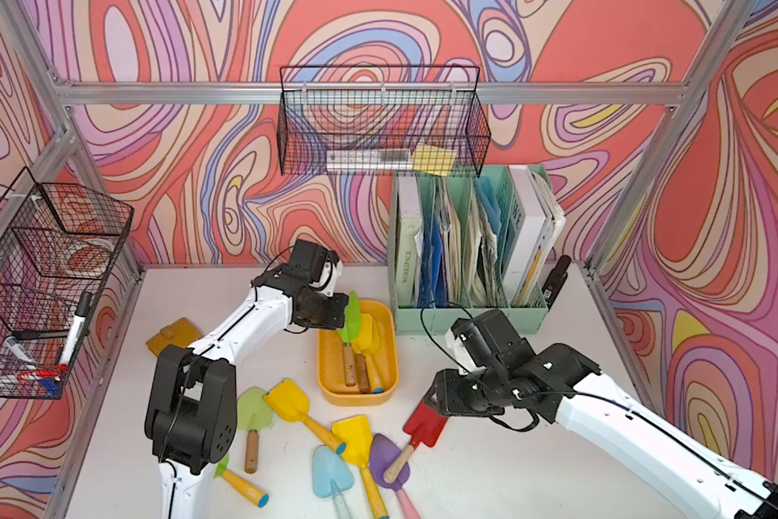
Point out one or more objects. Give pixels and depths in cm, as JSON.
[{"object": "black stapler", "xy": [558, 276], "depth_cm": 117.1}, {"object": "white book in organizer", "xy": [536, 239], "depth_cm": 98.7}]
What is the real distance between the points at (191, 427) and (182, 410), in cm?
2.5
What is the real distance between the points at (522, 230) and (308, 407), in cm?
56.2
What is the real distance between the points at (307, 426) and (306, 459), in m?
0.063
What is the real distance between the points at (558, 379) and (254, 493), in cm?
55.2
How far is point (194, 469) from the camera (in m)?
0.572
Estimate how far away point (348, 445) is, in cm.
91.7
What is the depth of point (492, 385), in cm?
63.2
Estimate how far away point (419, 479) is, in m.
0.886
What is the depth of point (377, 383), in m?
0.971
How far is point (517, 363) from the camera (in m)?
0.600
